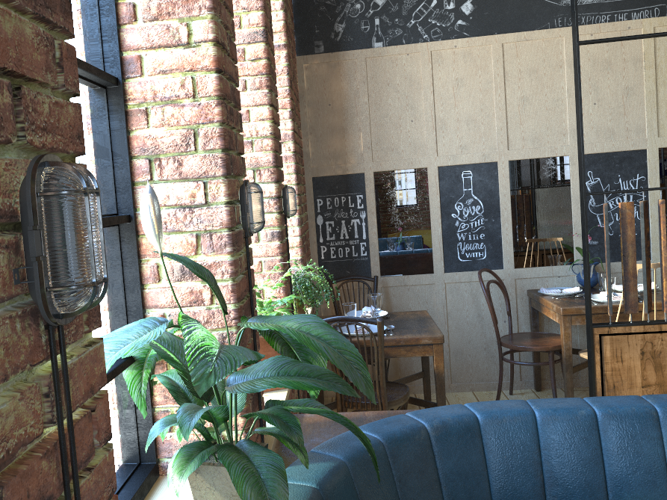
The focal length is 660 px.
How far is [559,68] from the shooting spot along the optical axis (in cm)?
474

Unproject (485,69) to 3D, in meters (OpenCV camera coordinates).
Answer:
(1.06, -1.26, 4.75)

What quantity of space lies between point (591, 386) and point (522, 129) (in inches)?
86.4

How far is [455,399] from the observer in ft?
15.7

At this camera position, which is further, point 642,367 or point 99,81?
point 642,367

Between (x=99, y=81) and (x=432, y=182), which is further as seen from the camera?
(x=432, y=182)

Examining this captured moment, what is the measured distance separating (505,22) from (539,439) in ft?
11.5

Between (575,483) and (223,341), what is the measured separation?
113cm

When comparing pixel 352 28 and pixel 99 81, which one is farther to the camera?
pixel 352 28

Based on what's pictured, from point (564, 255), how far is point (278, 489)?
404 centimetres

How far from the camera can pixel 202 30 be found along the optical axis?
5.21 ft

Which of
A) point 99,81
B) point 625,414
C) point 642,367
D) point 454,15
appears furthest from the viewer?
point 454,15

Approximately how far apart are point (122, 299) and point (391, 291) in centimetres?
342

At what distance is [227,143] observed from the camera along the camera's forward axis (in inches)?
64.4

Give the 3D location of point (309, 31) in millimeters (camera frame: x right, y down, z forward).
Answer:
(-178, -1586, 4755)

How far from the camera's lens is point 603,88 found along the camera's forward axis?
4.75 metres

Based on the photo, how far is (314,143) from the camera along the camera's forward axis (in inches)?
189

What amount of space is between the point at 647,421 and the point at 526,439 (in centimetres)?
34

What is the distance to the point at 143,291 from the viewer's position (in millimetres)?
1646

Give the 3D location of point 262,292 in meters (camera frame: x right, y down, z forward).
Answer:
(-0.31, 0.19, 2.87)

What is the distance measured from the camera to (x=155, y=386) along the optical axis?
1.67 meters

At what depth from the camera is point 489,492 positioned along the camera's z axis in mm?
2002

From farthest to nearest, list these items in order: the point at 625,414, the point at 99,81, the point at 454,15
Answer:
the point at 454,15 > the point at 625,414 > the point at 99,81
